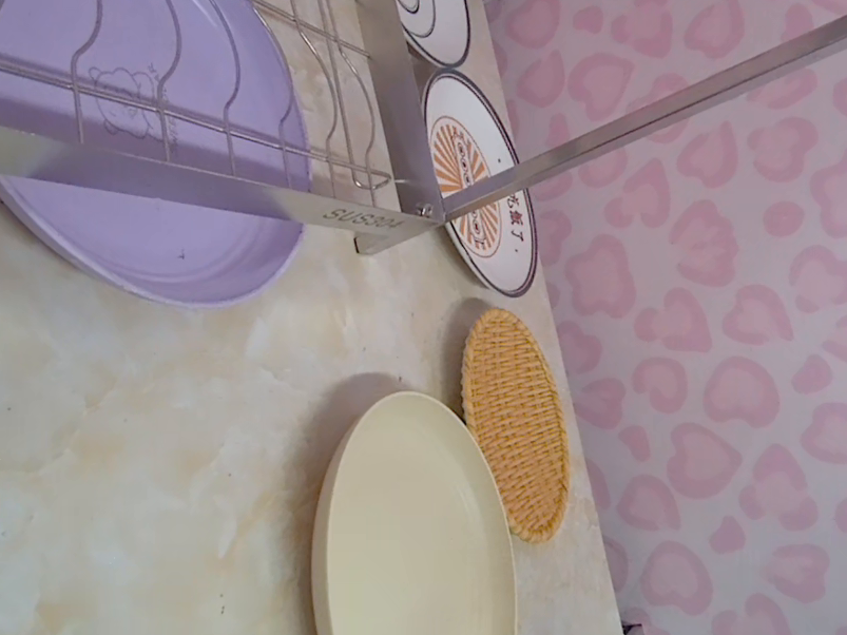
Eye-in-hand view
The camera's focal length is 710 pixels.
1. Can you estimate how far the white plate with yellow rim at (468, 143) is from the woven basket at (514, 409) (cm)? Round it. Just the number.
24
